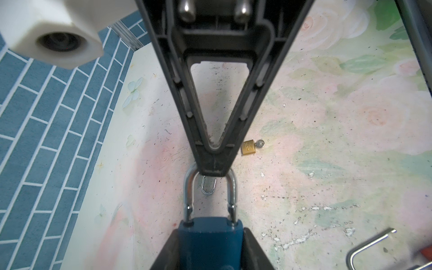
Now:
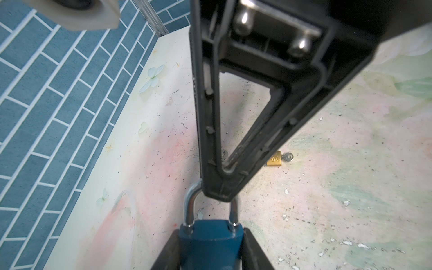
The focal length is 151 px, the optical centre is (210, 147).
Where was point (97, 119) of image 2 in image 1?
[84, 140]
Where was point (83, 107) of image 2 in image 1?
[69, 131]
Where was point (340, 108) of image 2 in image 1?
[298, 93]
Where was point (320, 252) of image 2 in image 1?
[295, 221]
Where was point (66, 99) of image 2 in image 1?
[51, 126]
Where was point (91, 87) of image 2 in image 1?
[74, 110]
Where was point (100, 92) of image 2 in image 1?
[83, 113]
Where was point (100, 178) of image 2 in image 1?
[95, 196]
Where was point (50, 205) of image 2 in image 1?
[50, 231]
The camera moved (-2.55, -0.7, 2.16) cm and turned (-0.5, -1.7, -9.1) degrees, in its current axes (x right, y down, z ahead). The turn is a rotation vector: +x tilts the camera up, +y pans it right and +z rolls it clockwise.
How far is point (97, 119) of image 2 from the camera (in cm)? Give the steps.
In image 1: (84, 140)
Lens distortion: small
With the camera's turn undone = (84, 140) rotated by (0.5, 1.7, 9.1) degrees = (94, 120)
Disparity in x = 94 - 97 = -3 px, too small to triangulate
Depth ≈ 48.7 cm
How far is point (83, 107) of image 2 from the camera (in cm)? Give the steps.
In image 1: (69, 131)
Lens distortion: small
With the camera's turn undone = (69, 131) rotated by (0.5, 1.7, 9.1) degrees = (81, 109)
Disparity in x = 81 - 83 = -2 px, too small to triangulate
Depth ≈ 45.2 cm
